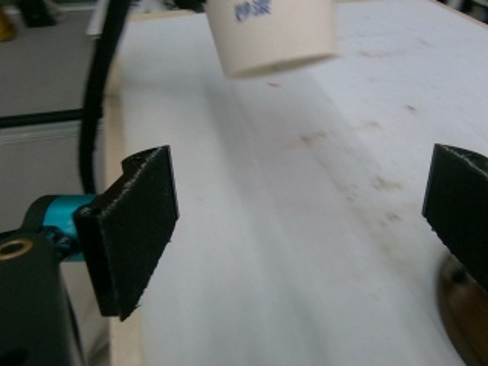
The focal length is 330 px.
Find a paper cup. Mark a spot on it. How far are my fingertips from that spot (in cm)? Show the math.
Where the fingertips would meet: pixel (300, 202), depth ≈ 11.2 cm
Paper cup: pixel (273, 34), depth ≈ 13.6 cm
Forward = object depth - fingertip depth = 13.6 - 11.2 = 2.4 cm
Right of the fingertips ≈ -0.9 cm
Down from the fingertips ≈ -6.8 cm
Total distance = sqrt(forward^2 + right^2 + down^2) = sqrt(2.4^2 + (-0.9)^2 + (-6.8)^2) = 7.3 cm
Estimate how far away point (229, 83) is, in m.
0.340
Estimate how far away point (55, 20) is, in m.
2.022
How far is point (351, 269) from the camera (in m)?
0.192
